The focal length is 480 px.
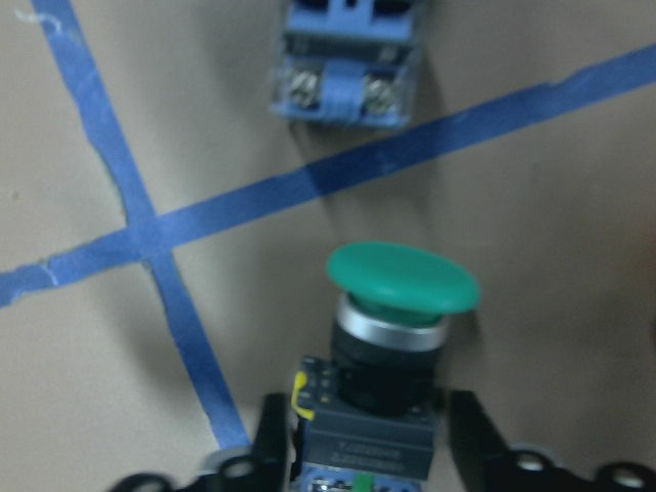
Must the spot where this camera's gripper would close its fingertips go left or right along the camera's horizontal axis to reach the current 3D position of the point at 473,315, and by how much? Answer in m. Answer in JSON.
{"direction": "right", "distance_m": 0.031}

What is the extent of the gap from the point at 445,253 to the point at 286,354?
5.7 cm

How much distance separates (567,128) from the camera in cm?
13.3

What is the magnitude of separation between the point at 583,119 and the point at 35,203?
15.7cm

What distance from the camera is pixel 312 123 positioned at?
0.13 m

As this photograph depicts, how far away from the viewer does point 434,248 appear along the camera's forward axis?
13.9 centimetres

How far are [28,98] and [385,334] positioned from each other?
0.380 feet

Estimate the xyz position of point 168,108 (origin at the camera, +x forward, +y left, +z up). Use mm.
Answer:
(131, 45, 39)

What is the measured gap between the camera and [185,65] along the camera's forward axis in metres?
0.13

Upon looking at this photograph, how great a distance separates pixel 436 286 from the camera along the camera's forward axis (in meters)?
0.11

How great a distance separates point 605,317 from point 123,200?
14.7cm

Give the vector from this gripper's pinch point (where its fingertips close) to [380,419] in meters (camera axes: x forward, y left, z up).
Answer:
(-0.043, 0.000, 0.015)

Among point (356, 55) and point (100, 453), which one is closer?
point (356, 55)

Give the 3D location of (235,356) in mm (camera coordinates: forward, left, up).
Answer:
(145, 29, -33)

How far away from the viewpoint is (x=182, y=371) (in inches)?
5.76

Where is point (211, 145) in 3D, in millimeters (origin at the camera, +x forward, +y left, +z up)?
(133, 33, 29)

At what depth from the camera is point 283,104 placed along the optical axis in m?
0.10

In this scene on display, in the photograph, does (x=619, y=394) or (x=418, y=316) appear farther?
(x=619, y=394)

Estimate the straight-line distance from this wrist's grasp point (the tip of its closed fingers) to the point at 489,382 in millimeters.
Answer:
42

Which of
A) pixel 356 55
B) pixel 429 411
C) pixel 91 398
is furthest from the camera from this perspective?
pixel 91 398

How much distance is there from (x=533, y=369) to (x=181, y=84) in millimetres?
133

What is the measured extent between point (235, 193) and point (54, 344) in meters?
0.07

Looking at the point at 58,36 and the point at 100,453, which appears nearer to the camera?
the point at 58,36

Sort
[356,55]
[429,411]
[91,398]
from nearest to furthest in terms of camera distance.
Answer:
[356,55] → [429,411] → [91,398]

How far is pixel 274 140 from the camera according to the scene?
5.22 inches

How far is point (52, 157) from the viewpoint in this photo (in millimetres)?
133
